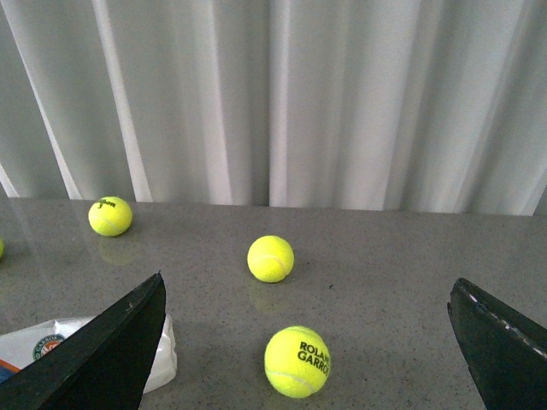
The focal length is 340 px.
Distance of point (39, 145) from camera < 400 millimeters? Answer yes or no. No.
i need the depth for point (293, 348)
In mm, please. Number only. 331
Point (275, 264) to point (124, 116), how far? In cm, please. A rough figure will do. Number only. 38
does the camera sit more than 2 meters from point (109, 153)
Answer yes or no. No.
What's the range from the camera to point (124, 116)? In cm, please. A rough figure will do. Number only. 60
